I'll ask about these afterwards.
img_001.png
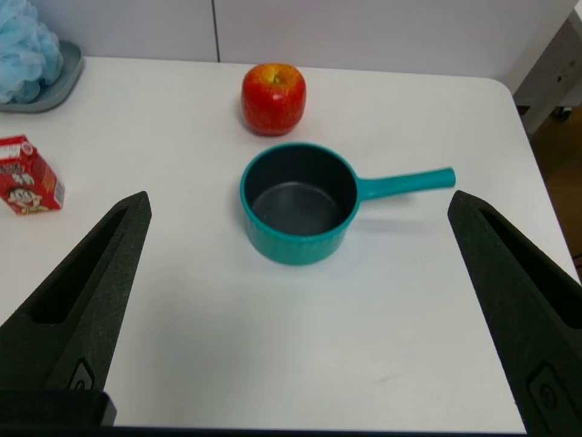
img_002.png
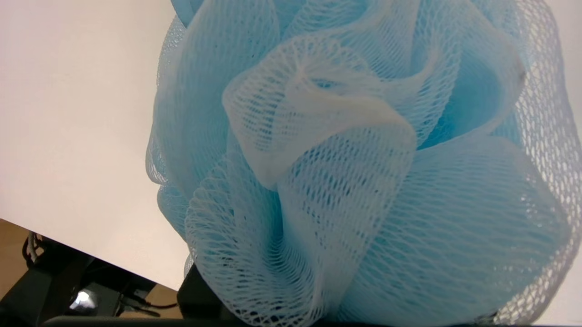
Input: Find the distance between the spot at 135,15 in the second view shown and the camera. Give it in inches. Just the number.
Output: 6.1
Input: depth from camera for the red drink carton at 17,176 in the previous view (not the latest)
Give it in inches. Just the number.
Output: 14.1
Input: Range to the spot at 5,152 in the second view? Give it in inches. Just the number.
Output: 8.3
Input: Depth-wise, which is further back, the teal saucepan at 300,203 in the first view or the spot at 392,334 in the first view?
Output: teal saucepan at 300,203 in the first view
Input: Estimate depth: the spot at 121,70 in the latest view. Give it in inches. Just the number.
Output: 6.7
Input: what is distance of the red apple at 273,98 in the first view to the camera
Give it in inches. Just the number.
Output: 17.4
